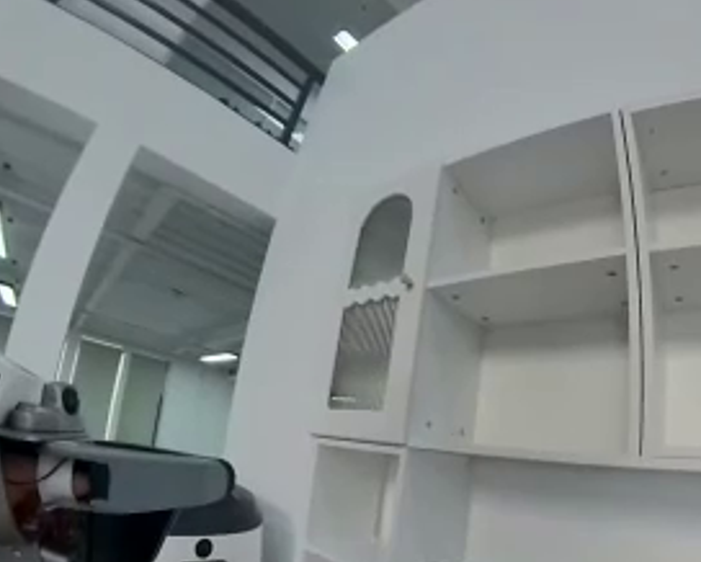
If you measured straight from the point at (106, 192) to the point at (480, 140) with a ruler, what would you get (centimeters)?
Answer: 156.9 centimeters
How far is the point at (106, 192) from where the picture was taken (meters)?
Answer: 1.724 meters
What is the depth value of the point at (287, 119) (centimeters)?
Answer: 275.7 centimeters
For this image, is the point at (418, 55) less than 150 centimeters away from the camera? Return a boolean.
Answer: False
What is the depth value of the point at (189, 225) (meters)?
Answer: 2.794 meters
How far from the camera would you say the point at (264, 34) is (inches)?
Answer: 108.1 inches
